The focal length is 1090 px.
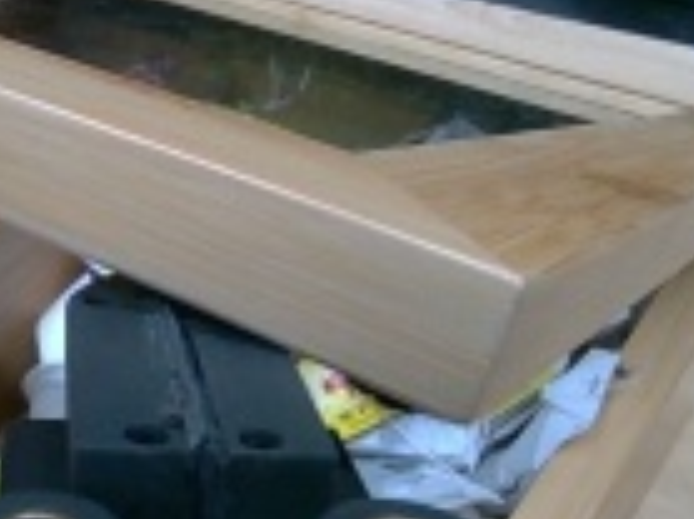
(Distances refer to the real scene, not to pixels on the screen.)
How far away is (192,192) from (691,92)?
394mm

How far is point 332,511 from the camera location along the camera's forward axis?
77 millimetres

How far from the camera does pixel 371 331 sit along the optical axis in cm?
9.1

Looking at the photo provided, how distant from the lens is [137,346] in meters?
0.093

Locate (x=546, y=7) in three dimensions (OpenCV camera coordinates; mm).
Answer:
(297, -396, 1880)

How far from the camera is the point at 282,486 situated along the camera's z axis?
0.078 metres

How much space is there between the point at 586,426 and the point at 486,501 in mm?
23

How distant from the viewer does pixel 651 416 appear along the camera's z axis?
0.206 metres

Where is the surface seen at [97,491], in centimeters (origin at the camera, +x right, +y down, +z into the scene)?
(-1.8, 1.7, 7.7)

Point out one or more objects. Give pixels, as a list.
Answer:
- lid [12, 52]

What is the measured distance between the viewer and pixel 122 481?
0.077m

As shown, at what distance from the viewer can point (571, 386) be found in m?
0.226

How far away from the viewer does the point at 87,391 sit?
8.4 centimetres
